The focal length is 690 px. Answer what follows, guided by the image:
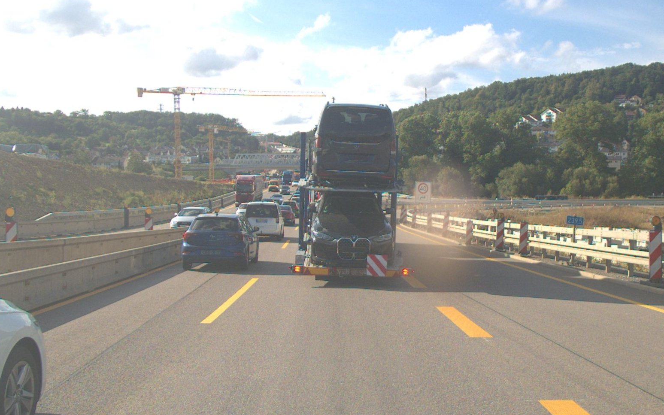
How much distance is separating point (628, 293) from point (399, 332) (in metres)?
7.18

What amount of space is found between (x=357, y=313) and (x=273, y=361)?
3.71m

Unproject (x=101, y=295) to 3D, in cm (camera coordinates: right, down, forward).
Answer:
(-422, 154, 1292)

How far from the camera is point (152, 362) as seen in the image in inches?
283

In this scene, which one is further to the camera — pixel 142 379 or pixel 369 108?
pixel 369 108

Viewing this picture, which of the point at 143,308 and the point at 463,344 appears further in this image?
the point at 143,308

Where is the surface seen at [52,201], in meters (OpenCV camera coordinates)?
(-18.96, -0.38, 47.87)

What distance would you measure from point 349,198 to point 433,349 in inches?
340

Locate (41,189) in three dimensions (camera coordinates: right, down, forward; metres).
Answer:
(-20.91, -1.26, 50.86)

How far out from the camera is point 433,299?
12424 millimetres

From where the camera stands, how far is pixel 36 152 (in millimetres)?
69871

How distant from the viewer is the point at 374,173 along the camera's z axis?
15.0 m

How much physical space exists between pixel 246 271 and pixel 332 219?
3891mm

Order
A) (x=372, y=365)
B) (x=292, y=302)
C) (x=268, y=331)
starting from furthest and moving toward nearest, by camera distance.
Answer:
(x=292, y=302) → (x=268, y=331) → (x=372, y=365)

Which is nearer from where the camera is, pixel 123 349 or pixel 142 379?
pixel 142 379

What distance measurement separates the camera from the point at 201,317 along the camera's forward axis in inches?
408

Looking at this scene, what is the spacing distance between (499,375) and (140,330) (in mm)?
4875

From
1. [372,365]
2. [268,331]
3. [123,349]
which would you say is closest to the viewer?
[372,365]

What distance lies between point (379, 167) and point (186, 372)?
897cm

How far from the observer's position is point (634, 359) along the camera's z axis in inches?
291

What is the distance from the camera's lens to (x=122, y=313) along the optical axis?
10.7 m

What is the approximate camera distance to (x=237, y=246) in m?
17.5

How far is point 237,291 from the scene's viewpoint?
13781 mm
